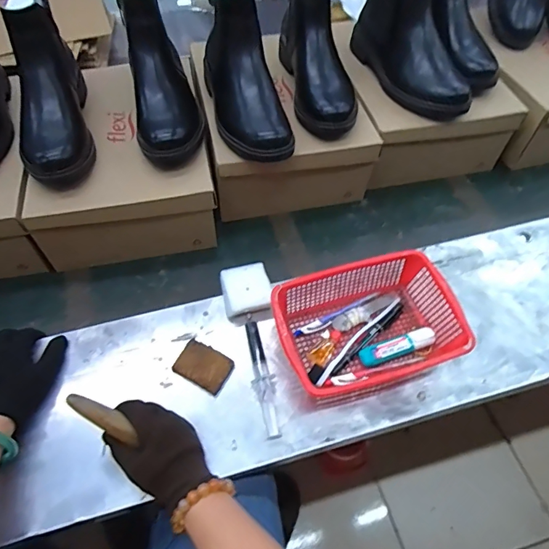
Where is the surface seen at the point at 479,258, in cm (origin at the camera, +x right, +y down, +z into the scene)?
(31.3, -2.6, 67.4)

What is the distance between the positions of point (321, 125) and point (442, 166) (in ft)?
0.843

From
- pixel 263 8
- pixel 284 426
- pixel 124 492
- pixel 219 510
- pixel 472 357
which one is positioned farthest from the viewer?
pixel 263 8

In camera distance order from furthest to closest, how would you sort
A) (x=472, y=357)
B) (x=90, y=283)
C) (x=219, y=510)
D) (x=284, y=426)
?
(x=90, y=283) → (x=472, y=357) → (x=284, y=426) → (x=219, y=510)

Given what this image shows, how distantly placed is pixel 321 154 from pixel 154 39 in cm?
28.8

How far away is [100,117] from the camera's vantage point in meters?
0.674

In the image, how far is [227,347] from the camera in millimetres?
583

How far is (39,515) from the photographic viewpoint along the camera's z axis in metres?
0.473

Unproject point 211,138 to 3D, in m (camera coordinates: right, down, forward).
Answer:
(-0.094, -0.203, 0.631)

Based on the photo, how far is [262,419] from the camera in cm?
53.5

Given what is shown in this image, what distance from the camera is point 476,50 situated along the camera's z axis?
2.271 feet

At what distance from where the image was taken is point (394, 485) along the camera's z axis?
1.216m

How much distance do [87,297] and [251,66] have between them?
0.410m

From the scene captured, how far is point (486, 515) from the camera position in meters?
1.190

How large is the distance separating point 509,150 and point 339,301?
1.452ft

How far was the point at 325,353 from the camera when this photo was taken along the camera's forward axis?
0.576 meters

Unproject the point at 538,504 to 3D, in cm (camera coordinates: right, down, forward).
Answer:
(69.2, 60.3, 120.1)

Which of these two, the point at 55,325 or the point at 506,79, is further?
the point at 506,79

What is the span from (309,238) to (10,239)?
44.0 cm

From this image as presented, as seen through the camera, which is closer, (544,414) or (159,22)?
(159,22)

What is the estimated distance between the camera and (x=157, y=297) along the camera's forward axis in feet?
2.111

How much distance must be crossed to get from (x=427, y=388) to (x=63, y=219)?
525 mm
